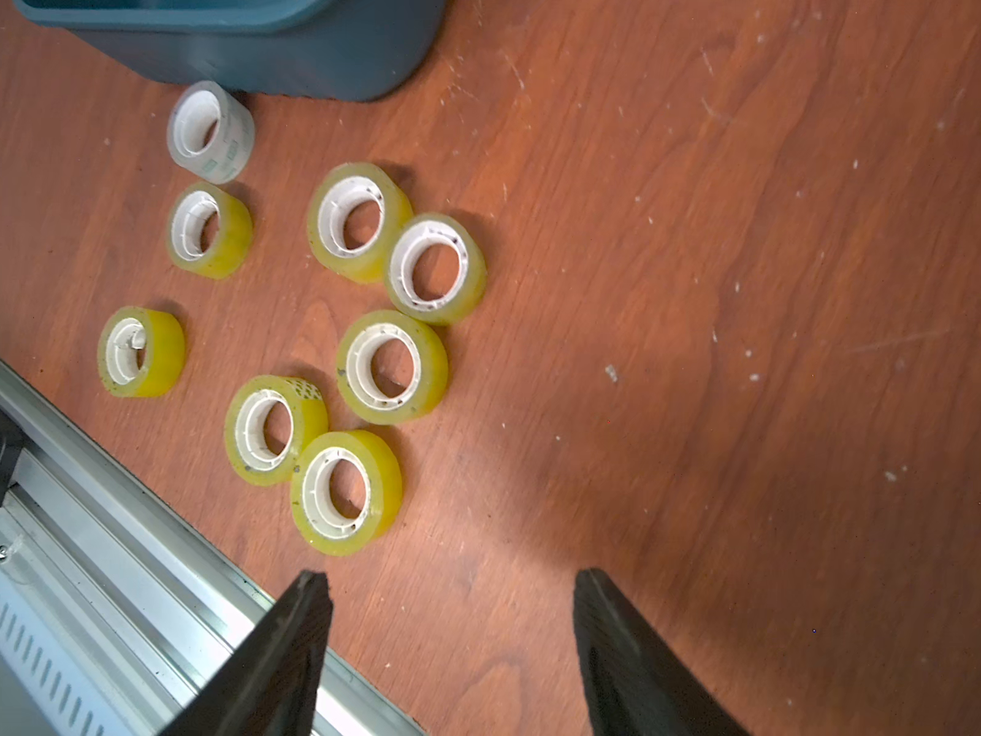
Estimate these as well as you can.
Aligning the TCP with the blue storage box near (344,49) requires a shift to the left.
To touch the roll near (221,146), the robot must shift its gripper 5 inches left, 3 inches up and 7 inches forward.
Relative to where the jaws point in the wrist view, the blue storage box is 5 inches up.
The approach-axis offset between the TCP and the blue storage box is 6 inches.
